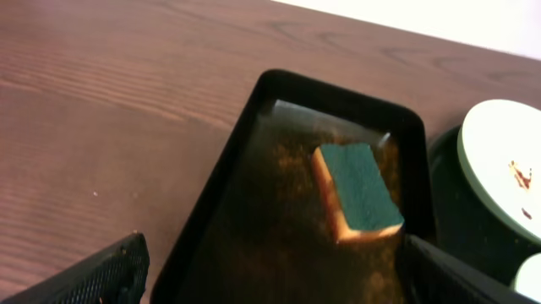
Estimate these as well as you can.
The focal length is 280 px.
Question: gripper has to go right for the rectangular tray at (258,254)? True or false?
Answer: false

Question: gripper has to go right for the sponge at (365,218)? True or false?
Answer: true

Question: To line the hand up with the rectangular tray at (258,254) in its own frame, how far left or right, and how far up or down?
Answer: 0.011 m left and 0.098 m down

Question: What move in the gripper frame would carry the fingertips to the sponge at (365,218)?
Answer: 0.076 m right, 0.076 m down and 0.108 m forward

